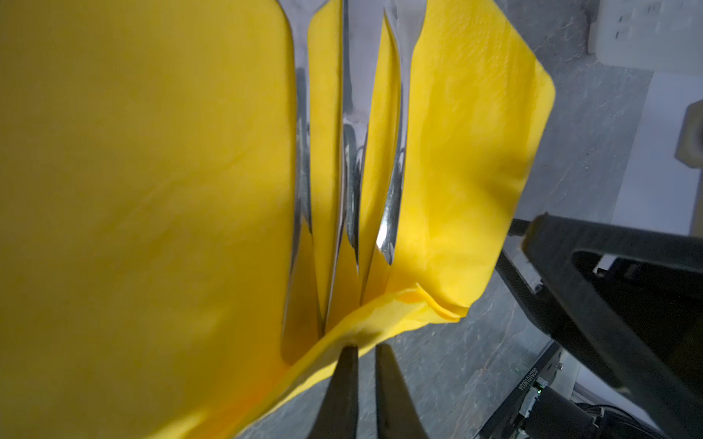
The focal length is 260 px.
the surface at (273, 51) depth estimate	0.075 m
the surface at (645, 236) depth	0.080 m
lens-to-surface at (482, 63) distance	0.104 m
the surface at (171, 240) depth estimate	0.073 m
the surface at (589, 83) or the surface at (312, 9) farther away	The surface at (589, 83)
